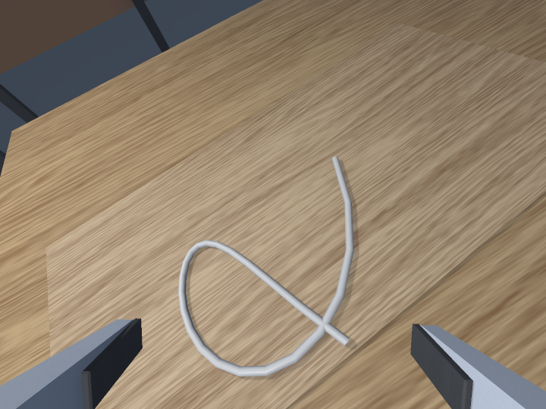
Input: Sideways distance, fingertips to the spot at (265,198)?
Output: Left by 1.0 cm.
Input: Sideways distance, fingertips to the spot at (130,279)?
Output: Left by 12.9 cm.
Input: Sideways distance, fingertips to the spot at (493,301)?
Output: Right by 13.1 cm.
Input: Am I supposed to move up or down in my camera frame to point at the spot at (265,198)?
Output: Up.
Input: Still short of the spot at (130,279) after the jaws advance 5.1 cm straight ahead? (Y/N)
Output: Y.
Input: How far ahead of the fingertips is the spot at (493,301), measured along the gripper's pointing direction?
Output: 5.9 cm.
